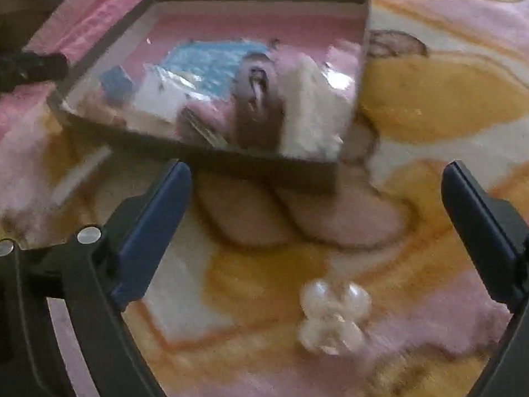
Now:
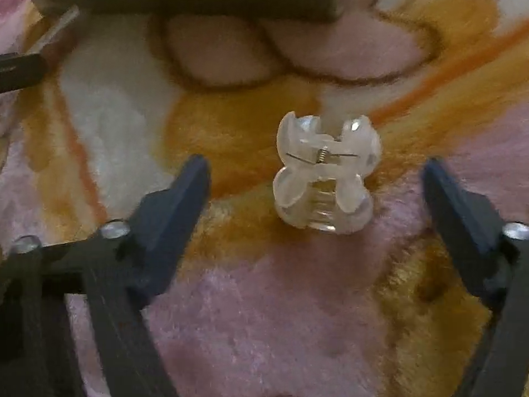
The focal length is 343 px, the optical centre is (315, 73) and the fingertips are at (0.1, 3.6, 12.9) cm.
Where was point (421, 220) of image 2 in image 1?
[395, 345]
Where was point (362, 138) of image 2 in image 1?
[357, 299]
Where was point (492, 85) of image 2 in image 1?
[454, 249]
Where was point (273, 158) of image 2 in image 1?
[295, 307]
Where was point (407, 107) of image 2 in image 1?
[389, 269]
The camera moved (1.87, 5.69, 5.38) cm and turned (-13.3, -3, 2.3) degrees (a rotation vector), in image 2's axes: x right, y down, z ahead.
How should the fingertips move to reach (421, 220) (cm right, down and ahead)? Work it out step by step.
Same point in image 1: (395, 345)
Lens distortion: too large to triangulate
Estimated depth ≈ 11.0 cm
Right of the camera ≈ 3.8 cm
Down from the camera ≈ 5.2 cm
Offset = (right, down, depth) - fingertips = (3.8, 5.2, 11.0) - (0.1, 3.6, 12.9) = (3.7, 1.6, -1.9) cm
Between the fingers? maybe
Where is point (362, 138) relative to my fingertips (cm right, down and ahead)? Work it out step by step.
Same point in image 1: (357, 299)
Lens distortion: too large to triangulate
Estimated depth ≈ 11.1 cm
Right of the camera = (x - centre x) * depth / focal length = (362 - 315) * 11.1 / 343 = 1.5 cm
Down from the camera = (y - centre y) * depth / focal length = (138 - 73) * 11.1 / 343 = 2.1 cm
Offset = (right, down, depth) - fingertips = (1.5, 2.1, 11.1) - (0.1, 3.6, 12.9) = (1.4, -1.5, -1.8) cm
Between the fingers? no
